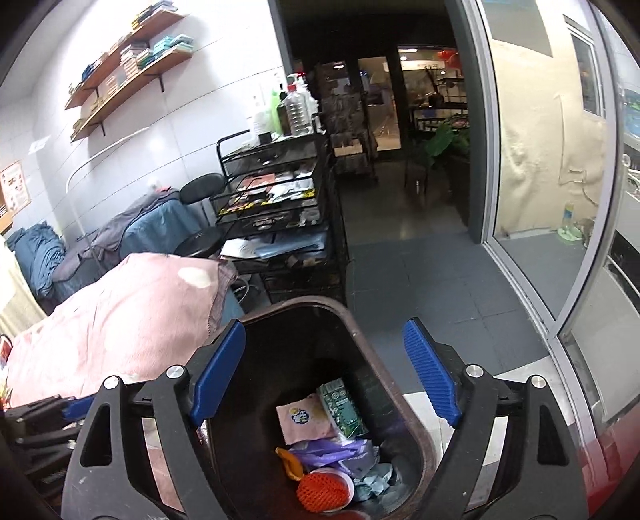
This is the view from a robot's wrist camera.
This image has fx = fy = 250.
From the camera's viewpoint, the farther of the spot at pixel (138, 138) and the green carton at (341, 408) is the spot at pixel (138, 138).
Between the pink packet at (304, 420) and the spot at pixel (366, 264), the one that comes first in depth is the pink packet at (304, 420).
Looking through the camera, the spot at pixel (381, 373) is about 220 mm away.
